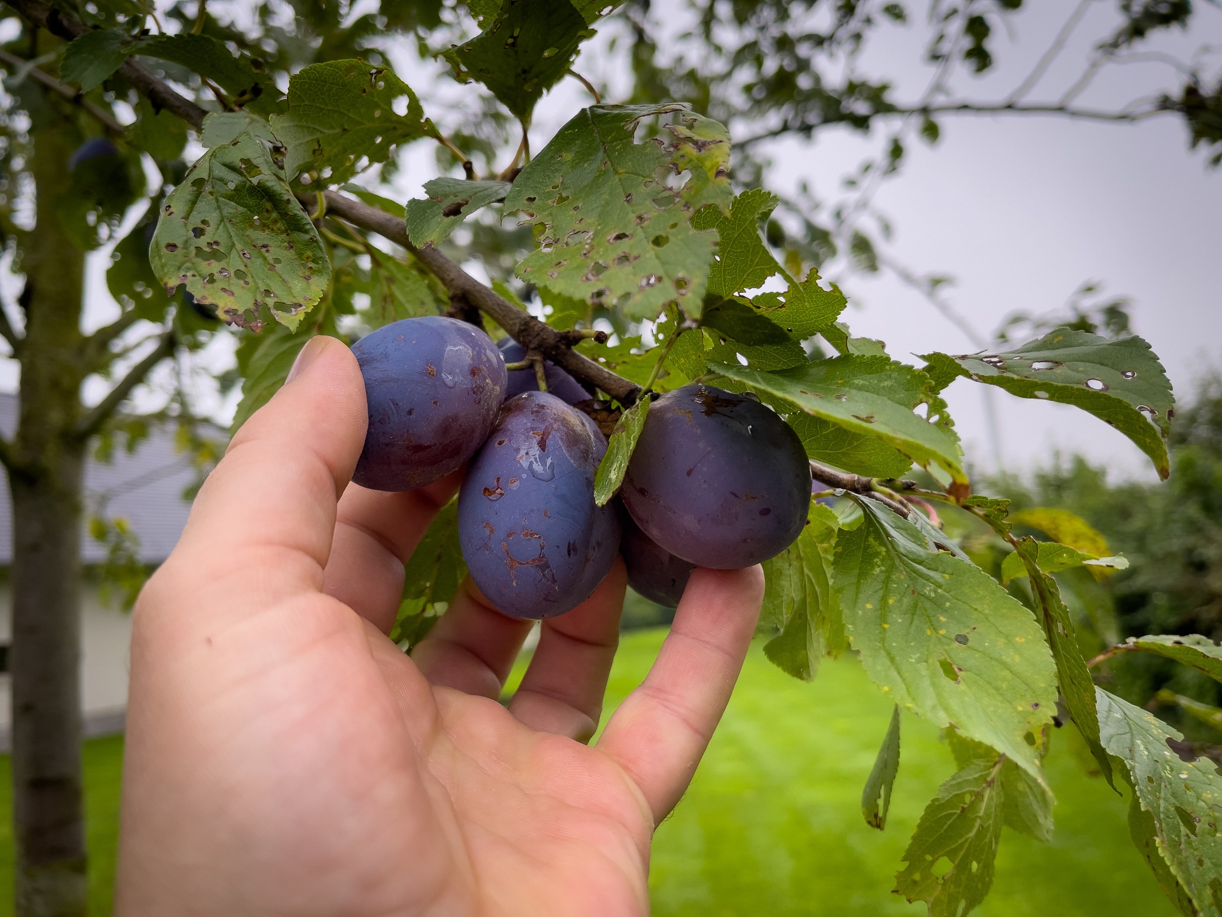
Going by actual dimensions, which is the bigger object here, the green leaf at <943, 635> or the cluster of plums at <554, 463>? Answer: the cluster of plums
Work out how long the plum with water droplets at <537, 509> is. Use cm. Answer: roughly 5.1 centimetres
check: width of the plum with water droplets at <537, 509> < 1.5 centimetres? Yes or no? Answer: no
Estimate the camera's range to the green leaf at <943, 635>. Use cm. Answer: roughly 17.6 centimetres
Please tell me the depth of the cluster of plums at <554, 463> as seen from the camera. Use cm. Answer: roughly 19.6 centimetres
